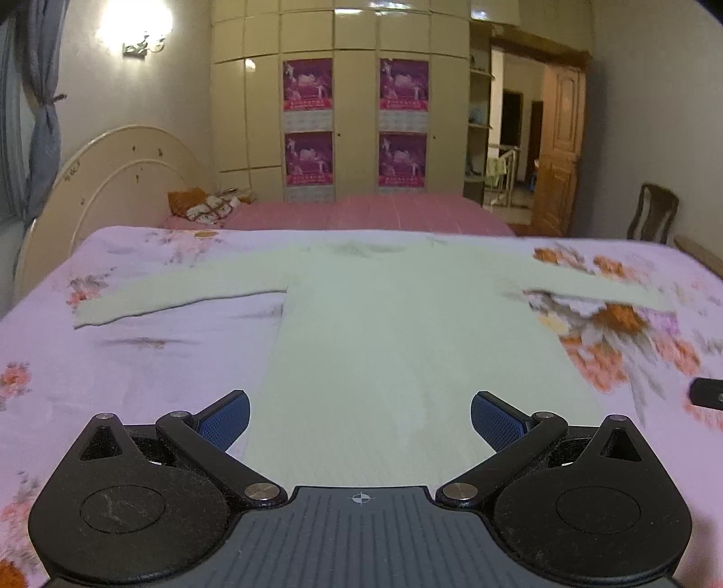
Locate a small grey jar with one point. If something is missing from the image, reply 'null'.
null

Which lies at a shorter distance from the camera: the spot at (100, 160) or the bed seen at (136, 362)? If something is missing from the image, reply 'null'.
The bed seen at (136, 362)

Where in the image can you see the sweater? If something is missing from the image, reply 'null'.
(407, 344)

How far is the spot at (494, 483) from the spot at (575, 61)? Give it in cm. No need to be exact. Write numbers in words.
Three hundred forty-nine centimetres

